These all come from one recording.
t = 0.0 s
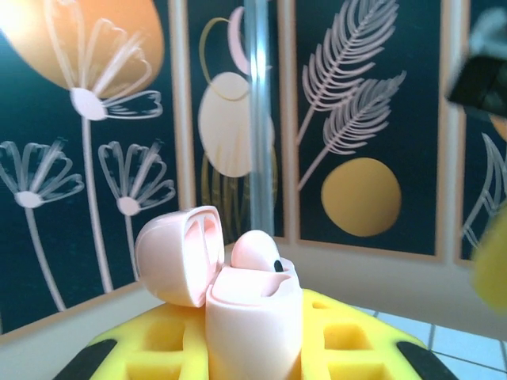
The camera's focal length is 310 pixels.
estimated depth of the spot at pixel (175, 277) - 67 mm
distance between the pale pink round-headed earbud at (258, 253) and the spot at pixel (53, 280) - 462 mm
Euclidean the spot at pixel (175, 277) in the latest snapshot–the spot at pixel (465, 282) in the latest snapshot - 718 mm
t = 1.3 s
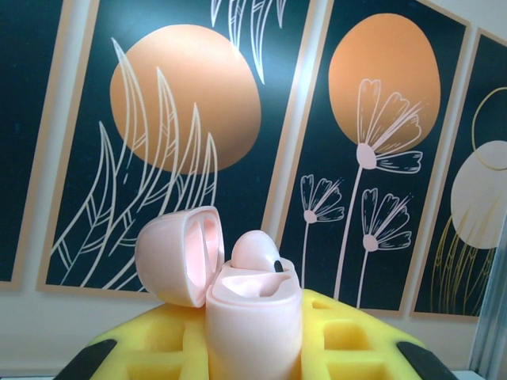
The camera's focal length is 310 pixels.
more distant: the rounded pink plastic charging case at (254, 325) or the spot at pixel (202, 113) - the spot at pixel (202, 113)
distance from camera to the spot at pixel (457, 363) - 736 mm
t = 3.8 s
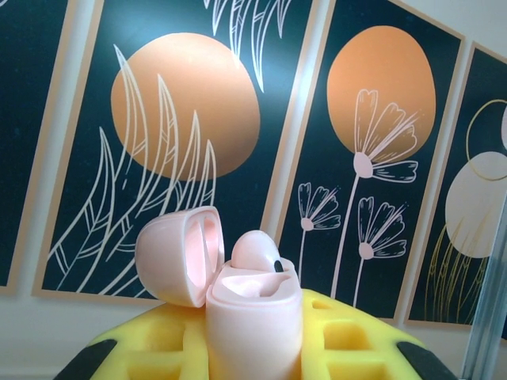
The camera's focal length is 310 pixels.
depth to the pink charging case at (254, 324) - 60 mm
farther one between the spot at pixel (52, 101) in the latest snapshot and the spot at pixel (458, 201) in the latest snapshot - the spot at pixel (458, 201) in the latest snapshot
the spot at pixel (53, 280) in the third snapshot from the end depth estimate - 434 mm
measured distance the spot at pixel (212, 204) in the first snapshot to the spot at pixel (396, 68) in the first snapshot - 484 mm
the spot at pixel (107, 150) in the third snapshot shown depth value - 454 mm
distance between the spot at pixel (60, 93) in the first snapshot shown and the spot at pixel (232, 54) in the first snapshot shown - 432 mm
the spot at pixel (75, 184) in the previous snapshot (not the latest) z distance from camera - 445 mm
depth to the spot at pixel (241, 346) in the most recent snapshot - 61 mm
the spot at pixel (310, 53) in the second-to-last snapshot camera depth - 537 mm
